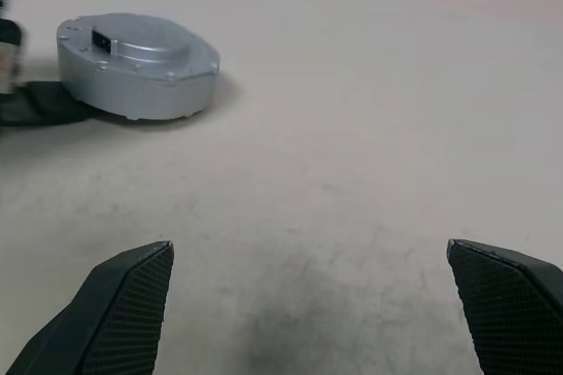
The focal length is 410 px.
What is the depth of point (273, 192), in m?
0.20
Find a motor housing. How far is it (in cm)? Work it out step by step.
Location: (139, 64)
Edge pixels: (58, 57), (217, 77)
Apparent size = √((217 - 58)² + (77 - 57)²) = 160 px
True size ≈ 8.5 cm
Distance = focal length × true size / apparent size = 410 × 8.5 / 160 = 21.8 cm
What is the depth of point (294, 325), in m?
0.15
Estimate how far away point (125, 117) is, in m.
0.23
